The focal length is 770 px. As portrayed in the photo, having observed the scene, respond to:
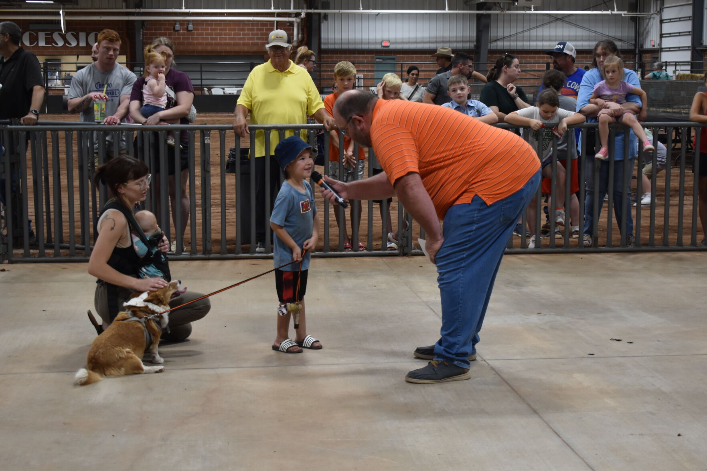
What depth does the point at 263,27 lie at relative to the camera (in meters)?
25.8

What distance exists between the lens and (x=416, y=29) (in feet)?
89.6

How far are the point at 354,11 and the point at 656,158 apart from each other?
19698 mm

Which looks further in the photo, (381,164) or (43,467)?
(381,164)

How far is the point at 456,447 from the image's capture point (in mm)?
3004

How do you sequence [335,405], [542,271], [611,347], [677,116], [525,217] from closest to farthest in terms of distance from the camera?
[335,405] < [611,347] < [542,271] < [525,217] < [677,116]

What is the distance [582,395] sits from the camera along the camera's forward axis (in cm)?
358

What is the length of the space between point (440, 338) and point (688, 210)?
744cm

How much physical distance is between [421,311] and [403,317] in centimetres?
20

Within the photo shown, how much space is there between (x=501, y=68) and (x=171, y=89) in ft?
10.5

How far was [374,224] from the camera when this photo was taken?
9242 millimetres

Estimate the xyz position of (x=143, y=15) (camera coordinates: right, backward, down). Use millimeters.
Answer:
(-6785, -24766, -7136)

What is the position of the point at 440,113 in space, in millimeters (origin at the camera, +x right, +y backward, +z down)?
(416, -3645, -582)

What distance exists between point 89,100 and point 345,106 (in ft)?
13.5

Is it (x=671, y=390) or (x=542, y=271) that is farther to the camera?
(x=542, y=271)

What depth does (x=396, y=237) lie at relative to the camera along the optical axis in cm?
751

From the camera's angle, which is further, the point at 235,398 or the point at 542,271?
the point at 542,271

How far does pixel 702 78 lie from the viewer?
17.5 m

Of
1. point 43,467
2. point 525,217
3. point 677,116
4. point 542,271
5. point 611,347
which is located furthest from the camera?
point 677,116

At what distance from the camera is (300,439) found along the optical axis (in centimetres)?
308

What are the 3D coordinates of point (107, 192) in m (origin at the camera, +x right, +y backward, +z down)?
(-2.14, -6.66, -0.38)

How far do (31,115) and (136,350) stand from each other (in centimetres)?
367

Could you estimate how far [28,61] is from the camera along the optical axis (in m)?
7.02
